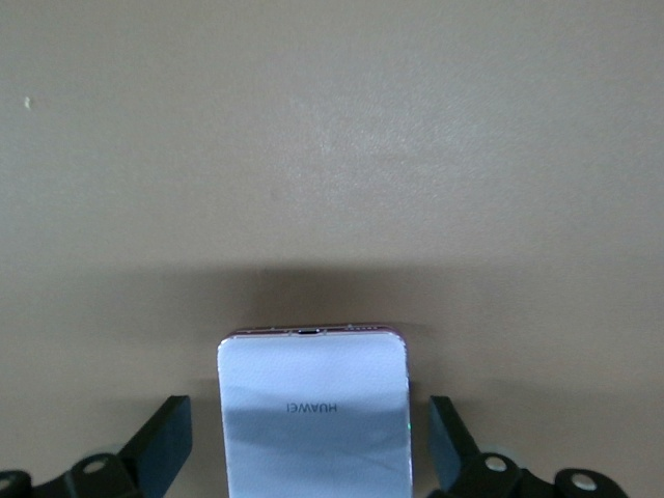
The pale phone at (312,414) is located 1cm from the end effector's fingertips.
